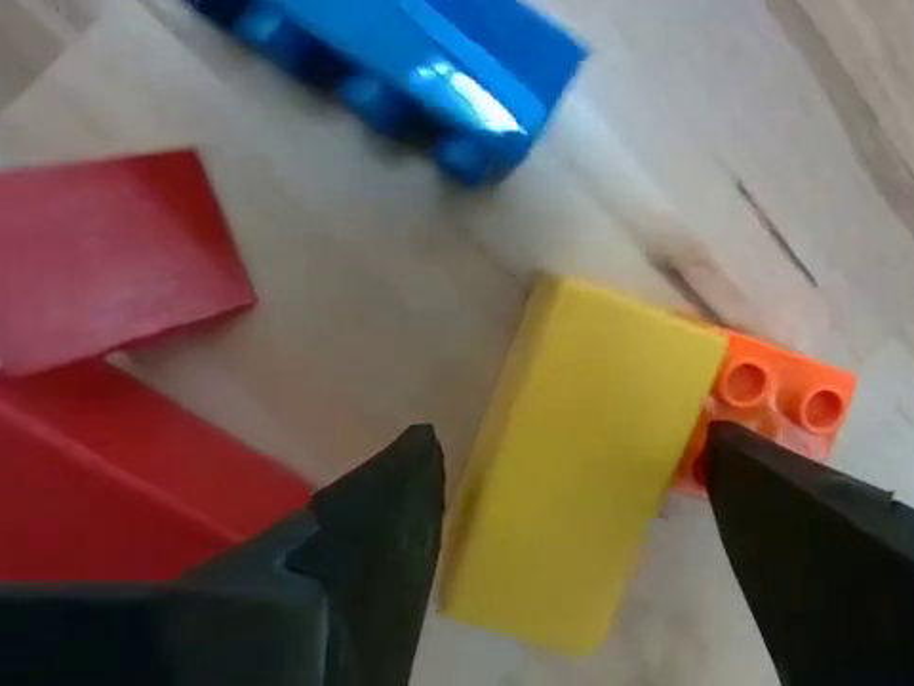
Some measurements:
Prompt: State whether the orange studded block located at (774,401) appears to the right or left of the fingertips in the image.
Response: right

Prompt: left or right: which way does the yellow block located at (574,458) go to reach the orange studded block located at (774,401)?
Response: right

